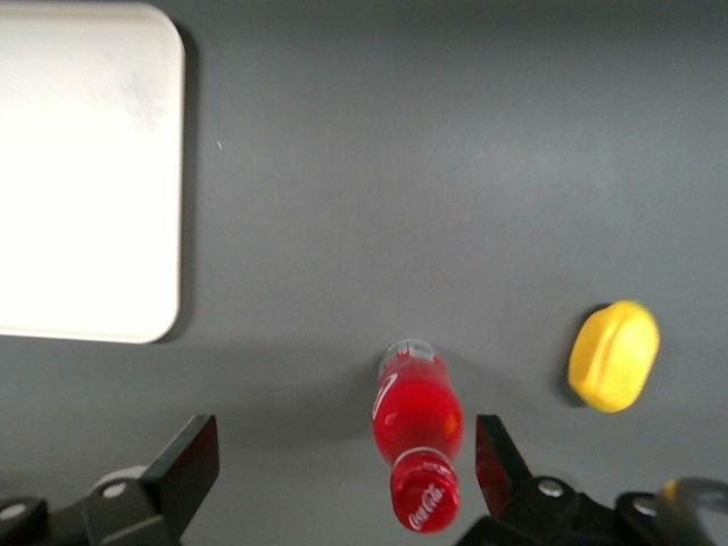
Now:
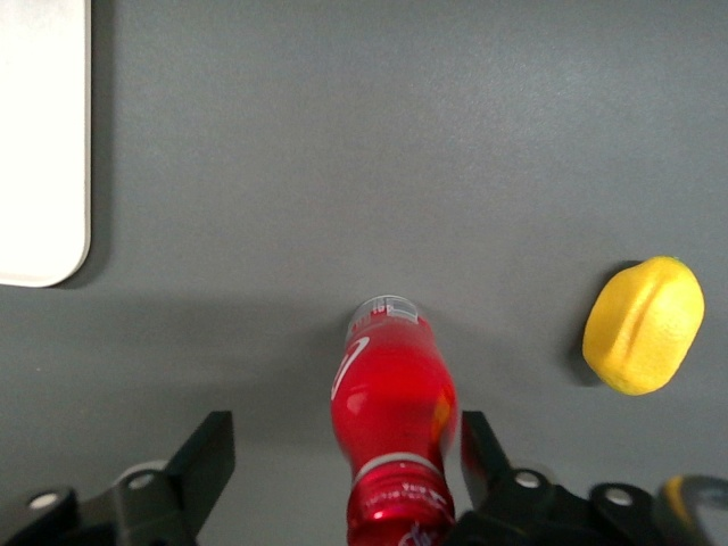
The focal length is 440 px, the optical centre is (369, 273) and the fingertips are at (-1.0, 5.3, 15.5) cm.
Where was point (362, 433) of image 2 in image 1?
[395, 437]
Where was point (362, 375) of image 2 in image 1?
[393, 401]
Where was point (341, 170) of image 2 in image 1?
[369, 243]
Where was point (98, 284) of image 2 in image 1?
[185, 339]
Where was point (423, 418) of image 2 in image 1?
[435, 425]
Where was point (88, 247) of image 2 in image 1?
[178, 311]
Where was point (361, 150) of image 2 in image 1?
[383, 227]
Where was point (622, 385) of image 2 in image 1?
[600, 404]
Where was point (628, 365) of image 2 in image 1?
[601, 388]
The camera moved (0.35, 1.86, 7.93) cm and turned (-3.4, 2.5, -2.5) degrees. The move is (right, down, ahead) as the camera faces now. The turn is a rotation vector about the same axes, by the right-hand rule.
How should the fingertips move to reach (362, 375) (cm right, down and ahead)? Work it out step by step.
Match in image 1: (393, 401)
Lens distortion: small
With the camera's turn undone = (393, 401) rotated by (3.4, -2.5, 2.5) degrees = (369, 373)
Shift in x = 369 − 362 = 7 px, too small to triangulate
Estimated depth ≈ 15.0 cm
Right of the camera = (x − centre x) × depth / focal length = (362 − 369) × 15.0 / 440 = -0.2 cm
Down from the camera = (y − centre y) × depth / focal length = (375 − 273) × 15.0 / 440 = 3.5 cm
Offset = (right, down, depth) − fingertips = (-0.2, 3.5, 15.0) − (-1.0, 5.3, 15.5) = (0.8, -1.8, -0.5) cm
Is that point where the fingertips would close? no
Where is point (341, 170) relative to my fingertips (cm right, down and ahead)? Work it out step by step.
Match in image 1: (369, 243)
Lens distortion: small
With the camera's turn undone = (369, 243) rotated by (3.4, -2.5, 2.5) degrees = (352, 216)
Shift in y = 216 − 170 = 46 px
Pixels from centre = 216 − 273 = -57 px
Depth = (focal length × move down − pixels from centre × move ahead) / shift = (440 × 1.86 − (-57) × 7.93) / 46 = (818.4 − (-452.01)) / 46 = 1270.41 / 46 = 27.6 cm
Right of the camera = (x − centre x) × depth / focal length = (341 − 369) × 27.6 / 440 = -1.8 cm
Down from the camera = (y − centre y) × depth / focal length = (170 − 273) × 27.6 / 440 = -6.5 cm
Offset = (right, down, depth) − fingertips = (-1.8, -6.5, 27.6) − (-1.0, 5.3, 15.5) = (-0.8, -11.8, 12.1) cm
Is that point where the fingertips would close? no
